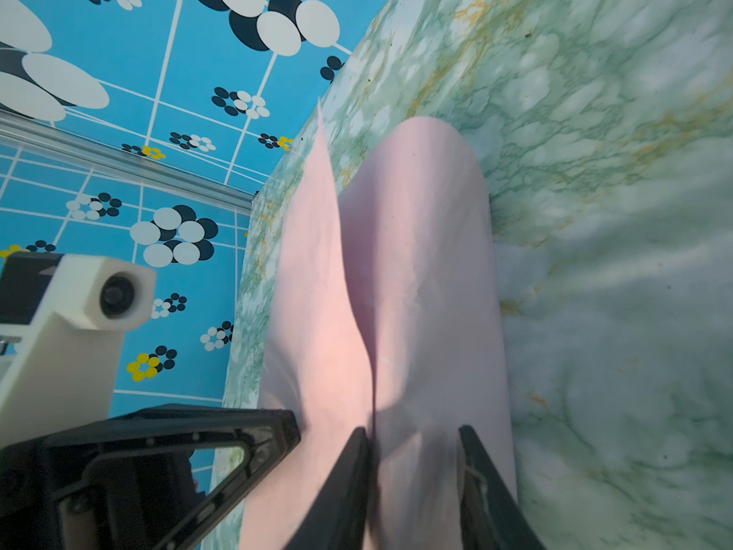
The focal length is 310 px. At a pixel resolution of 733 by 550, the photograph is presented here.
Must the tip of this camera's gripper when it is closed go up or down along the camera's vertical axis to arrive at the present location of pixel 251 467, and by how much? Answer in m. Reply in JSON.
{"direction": "down", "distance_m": 0.026}

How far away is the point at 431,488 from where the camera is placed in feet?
0.304

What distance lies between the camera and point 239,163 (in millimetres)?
687

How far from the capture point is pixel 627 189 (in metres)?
0.108

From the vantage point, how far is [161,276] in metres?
0.699

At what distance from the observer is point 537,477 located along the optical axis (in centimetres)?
12.2

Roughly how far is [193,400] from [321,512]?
0.722 m

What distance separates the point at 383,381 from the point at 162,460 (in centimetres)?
12.4

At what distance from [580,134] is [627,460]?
0.127 meters

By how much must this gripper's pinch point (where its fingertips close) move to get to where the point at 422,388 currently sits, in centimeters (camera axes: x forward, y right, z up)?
(0.4, 0.5, 1.4)

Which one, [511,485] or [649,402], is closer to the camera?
[649,402]

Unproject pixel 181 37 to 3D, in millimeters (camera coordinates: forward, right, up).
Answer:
(454, -247, 303)

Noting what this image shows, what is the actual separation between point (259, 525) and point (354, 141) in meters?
0.306

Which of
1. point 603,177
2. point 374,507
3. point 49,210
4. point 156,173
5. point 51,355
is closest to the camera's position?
point 374,507

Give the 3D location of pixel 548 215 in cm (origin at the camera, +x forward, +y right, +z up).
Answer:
(13.4, 8.7, 2.6)

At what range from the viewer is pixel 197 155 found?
2.227 feet

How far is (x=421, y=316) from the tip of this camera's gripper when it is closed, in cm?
3.7

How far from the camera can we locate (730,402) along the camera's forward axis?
0.251 ft

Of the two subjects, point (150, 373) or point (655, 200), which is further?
point (150, 373)

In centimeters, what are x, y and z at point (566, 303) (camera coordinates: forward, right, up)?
(12.2, 8.7, -1.2)

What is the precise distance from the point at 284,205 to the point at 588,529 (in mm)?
496

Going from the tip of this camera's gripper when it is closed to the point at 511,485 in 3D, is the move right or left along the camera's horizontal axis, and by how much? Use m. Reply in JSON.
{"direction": "right", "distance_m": 0.049}

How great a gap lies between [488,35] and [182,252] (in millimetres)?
721

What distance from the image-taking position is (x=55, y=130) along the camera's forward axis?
63.8 cm

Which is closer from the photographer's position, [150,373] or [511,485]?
[511,485]

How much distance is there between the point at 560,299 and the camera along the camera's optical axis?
4.88 inches

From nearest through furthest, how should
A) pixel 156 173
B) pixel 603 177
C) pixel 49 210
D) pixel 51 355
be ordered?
pixel 603 177 < pixel 51 355 < pixel 49 210 < pixel 156 173
